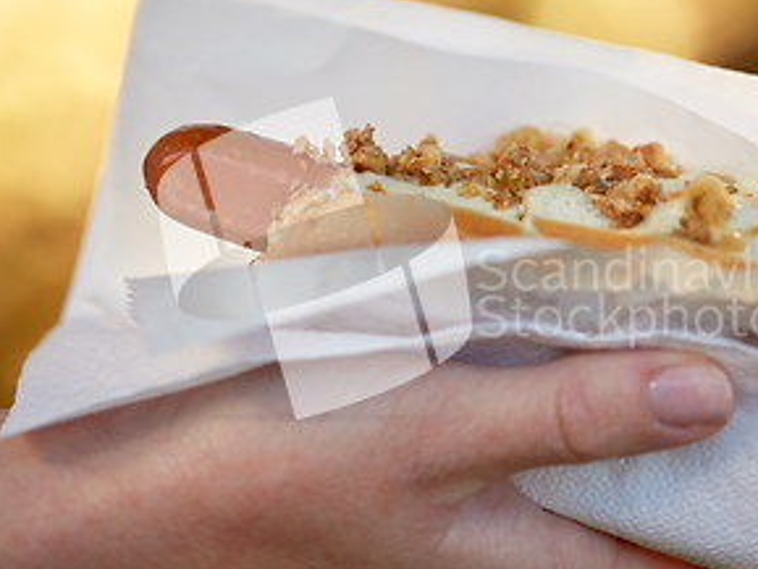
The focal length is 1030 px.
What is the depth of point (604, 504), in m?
0.221
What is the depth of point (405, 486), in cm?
21.2
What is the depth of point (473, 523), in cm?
22.2
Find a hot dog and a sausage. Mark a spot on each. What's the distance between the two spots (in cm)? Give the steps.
Hot dog: pixel (523, 197), depth ≈ 22.5 cm
Sausage: pixel (263, 187), depth ≈ 22.2 cm
Difference in the image plane ≈ 5.6 cm
Depth difference = 22.5 − 22.2 = 0.3 cm
Distance = √(difference in the image plane² + depth difference²) = √(5.6² + 0.3²) = 5.6 cm
